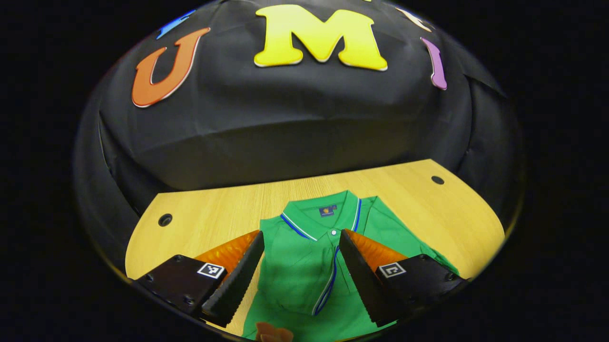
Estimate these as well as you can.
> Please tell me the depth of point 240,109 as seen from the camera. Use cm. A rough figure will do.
31 centimeters
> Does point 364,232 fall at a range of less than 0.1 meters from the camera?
nope
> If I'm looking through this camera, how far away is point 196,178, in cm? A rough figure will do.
39 centimeters
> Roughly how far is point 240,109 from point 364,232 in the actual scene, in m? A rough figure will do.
0.39 meters
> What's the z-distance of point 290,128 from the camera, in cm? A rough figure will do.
35 centimeters
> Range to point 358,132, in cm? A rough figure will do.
38 centimeters
